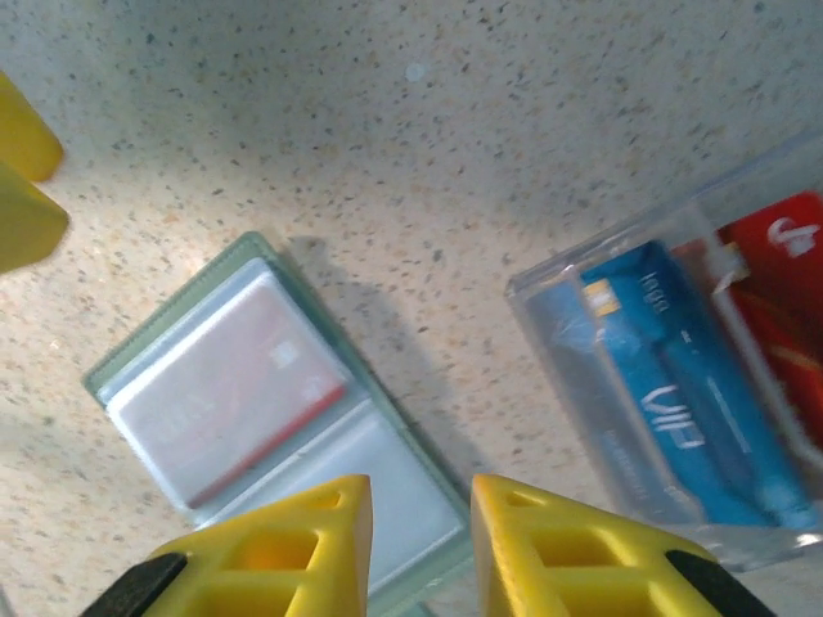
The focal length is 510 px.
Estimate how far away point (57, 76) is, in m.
0.22
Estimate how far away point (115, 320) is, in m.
0.22
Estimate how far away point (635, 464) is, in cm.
18.1
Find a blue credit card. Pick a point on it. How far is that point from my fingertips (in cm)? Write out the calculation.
Where the fingertips would meet: at (420, 500), depth ≈ 9.3 cm
Blue credit card: at (698, 405), depth ≈ 14.8 cm
Ahead = object depth - fingertip depth = 14.8 - 9.3 = 5.5 cm
Right of the fingertips ≈ 8.3 cm
Down from the fingertips ≈ -0.7 cm
Distance = √(ahead² + right² + down²) = √(5.5² + 8.3² + (-0.7)²) = 10.0 cm
